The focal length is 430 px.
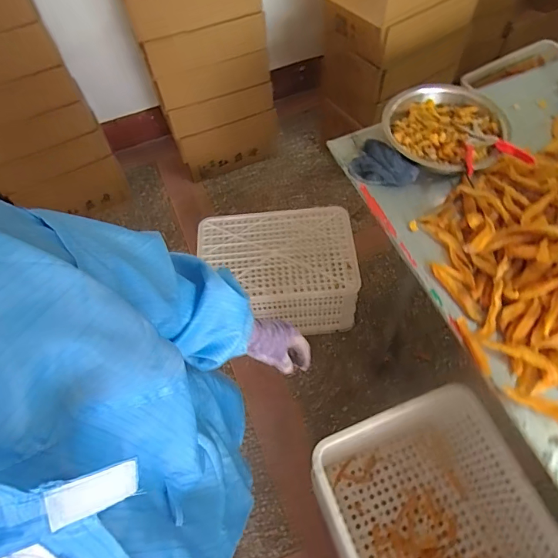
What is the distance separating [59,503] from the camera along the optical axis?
0.194m

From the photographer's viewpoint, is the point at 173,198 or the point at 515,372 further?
the point at 173,198

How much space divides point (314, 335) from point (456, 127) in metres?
0.869

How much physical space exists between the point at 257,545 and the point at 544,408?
95.6 cm

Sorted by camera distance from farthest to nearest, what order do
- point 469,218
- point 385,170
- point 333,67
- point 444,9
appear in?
point 333,67, point 444,9, point 385,170, point 469,218

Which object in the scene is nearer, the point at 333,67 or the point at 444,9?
the point at 444,9

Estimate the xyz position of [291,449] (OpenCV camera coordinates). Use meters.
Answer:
(0.039, 0.547, 1.405)

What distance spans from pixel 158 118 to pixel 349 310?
3.853 feet

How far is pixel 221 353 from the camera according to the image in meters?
0.575

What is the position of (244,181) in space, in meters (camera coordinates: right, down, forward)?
(-0.154, -0.438, 1.930)

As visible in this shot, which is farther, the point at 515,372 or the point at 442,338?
the point at 442,338

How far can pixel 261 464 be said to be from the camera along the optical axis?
1.390 m

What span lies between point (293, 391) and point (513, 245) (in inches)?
35.20

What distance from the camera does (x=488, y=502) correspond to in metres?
1.004

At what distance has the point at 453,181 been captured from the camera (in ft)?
3.039

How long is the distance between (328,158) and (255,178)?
0.363 metres

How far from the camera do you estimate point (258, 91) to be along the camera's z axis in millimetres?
1631

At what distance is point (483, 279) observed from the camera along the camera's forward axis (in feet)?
2.582

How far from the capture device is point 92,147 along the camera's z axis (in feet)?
5.260

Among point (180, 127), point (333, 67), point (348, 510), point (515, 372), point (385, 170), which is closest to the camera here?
point (515, 372)

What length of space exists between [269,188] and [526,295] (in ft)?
4.451

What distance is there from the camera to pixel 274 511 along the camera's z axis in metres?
1.323

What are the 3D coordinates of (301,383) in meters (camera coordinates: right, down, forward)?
(0.074, 0.350, 1.458)
